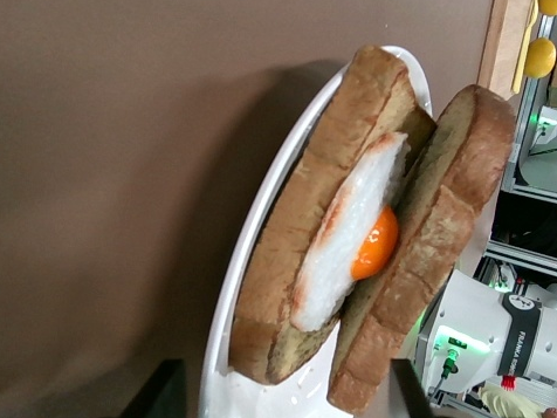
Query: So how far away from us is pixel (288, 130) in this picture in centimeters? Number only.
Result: 19.8
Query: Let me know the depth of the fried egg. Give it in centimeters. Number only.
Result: 17.0
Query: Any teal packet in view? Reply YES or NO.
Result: NO
